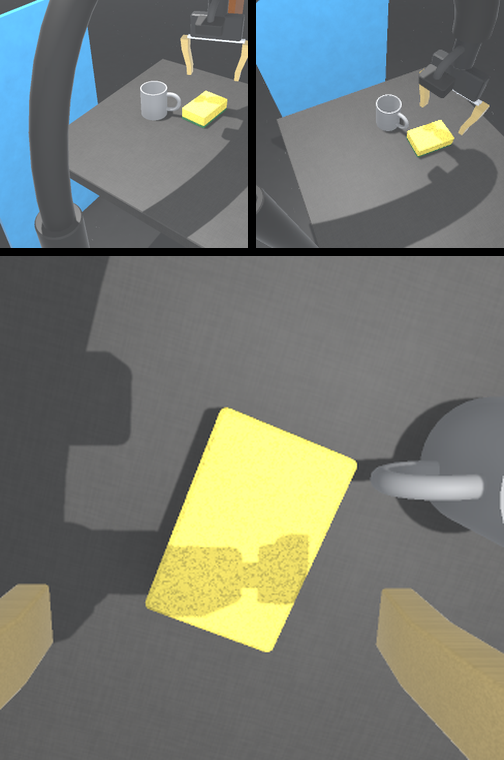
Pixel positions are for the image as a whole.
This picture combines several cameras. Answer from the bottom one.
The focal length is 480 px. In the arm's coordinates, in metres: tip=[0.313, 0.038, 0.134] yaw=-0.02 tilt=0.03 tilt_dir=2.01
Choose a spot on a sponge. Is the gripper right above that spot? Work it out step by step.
Sponge: pixel (249, 529)
Going straight down, the gripper lands at: (219, 543)
Gap right in the picture ≈ 0.014 m
Gap up in the picture ≈ 0.007 m
Picture right, in the arm's axes = (cos(yaw), sin(yaw)) = (cos(-0.02), sin(-0.02)) = (1.000, -0.020)
Picture up, in the arm's axes = (-sin(yaw), cos(yaw)) = (0.020, 1.000)
Move = gap right × picture right + gap up × picture up = 0.014 × (1.000, -0.020) + 0.007 × (0.020, 1.000) = (0.014, 0.007) m
New position = tip + move = (0.313, 0.038) + (0.014, 0.007) = (0.327, 0.045) m
Length of the move = √(0.014² + 0.007²) = 0.016 m
Lined up (within 0.02 m)? 0.016 < 0.02, so yes
